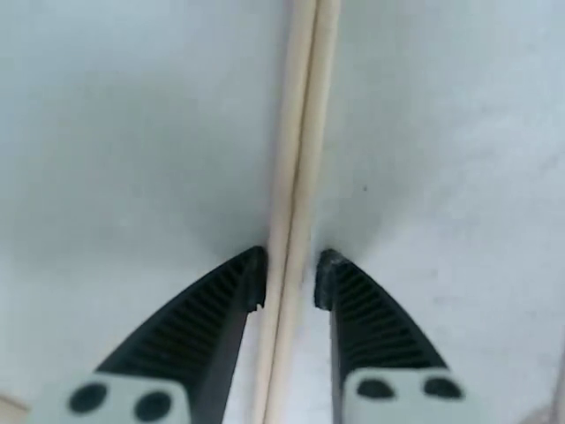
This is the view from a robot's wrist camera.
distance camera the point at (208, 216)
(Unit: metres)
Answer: Looks like 0.145 m.
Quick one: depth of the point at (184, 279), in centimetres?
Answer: Roughly 15.4 cm from the viewpoint.
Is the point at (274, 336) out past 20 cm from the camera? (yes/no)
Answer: no
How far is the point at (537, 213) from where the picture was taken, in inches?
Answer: Roughly 5.4 in.
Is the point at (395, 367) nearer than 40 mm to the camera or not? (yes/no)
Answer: no
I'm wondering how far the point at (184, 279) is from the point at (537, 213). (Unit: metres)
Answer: My estimate is 0.128 m.
